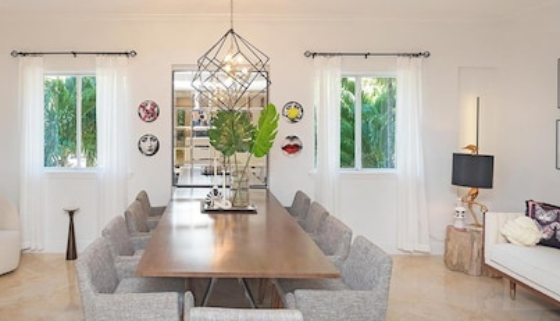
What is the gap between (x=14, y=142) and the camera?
4.74m

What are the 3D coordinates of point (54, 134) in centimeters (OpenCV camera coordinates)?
(-259, -30, 489)

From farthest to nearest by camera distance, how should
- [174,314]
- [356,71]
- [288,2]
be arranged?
[356,71], [288,2], [174,314]

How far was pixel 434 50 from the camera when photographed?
5.25 metres

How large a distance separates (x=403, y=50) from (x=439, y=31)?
0.46m

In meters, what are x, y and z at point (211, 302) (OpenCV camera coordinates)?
(-0.55, 1.13, 3.51)

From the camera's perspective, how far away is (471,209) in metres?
5.18

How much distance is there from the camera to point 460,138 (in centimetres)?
539

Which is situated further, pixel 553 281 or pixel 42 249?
pixel 42 249

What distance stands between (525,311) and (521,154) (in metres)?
1.89

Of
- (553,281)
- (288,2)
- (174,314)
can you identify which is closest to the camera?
(174,314)

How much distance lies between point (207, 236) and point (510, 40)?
13.8 ft

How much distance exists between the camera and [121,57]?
15.7ft

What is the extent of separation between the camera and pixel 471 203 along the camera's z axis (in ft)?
16.6

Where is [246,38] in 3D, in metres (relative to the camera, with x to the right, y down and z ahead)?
(-0.38, -1.36, 4.97)

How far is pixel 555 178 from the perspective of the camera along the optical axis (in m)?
4.62

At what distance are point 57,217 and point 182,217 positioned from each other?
2357 millimetres

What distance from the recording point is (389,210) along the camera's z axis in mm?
5344

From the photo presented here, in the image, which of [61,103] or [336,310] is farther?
[61,103]

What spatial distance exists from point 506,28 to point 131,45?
4162 mm

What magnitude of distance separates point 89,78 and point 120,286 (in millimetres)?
3134

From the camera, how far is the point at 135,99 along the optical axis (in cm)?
489

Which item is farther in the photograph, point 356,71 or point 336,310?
point 356,71
